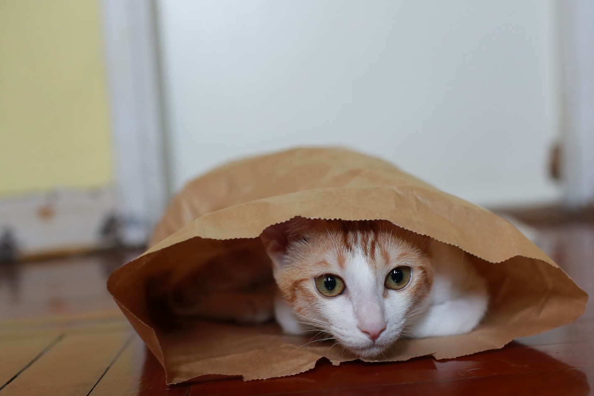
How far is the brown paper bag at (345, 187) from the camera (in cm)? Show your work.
Endpoints: (107, 289), (535, 244)
True size ≈ 23.9 cm
Size in the image = sqrt((535 - 107)^2 + (289 - 244)^2) = 430 px
Focal length ≈ 720 px
Distance = focal length * true size / size in the image = 720 * 23.9 / 430 = 40.0 cm
